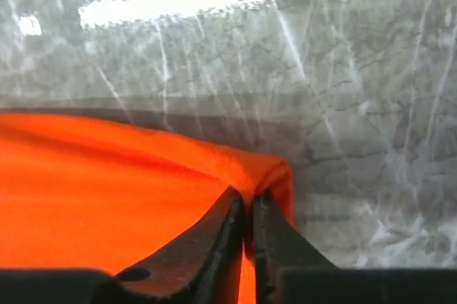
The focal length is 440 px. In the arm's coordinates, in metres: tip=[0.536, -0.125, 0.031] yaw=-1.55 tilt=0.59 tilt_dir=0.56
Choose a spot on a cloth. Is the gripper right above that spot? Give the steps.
Cloth: pixel (5, 189)
Going straight down, the gripper lands at: (248, 193)
Offset right in the image: about -0.134 m
Offset up in the image: about -0.028 m
Image right, in the arm's axes = (cos(yaw), sin(yaw)) = (cos(-1.55), sin(-1.55)) = (0.021, -1.000)
Image up, in the arm's axes = (-sin(yaw), cos(yaw)) = (1.000, 0.021)
Move = offset right * image right + offset up * image up = -0.134 * (0.021, -1.000) + (-0.028) * (1.000, 0.021) = (-0.031, 0.133) m
Target = tip + move = (0.536, -0.125) + (-0.031, 0.133) = (0.505, 0.008) m
Length of the move = sqrt((-0.031)^2 + 0.133^2) = 0.137 m
Lined up (within 0.02 m)? 0.137 >= 0.02, so no
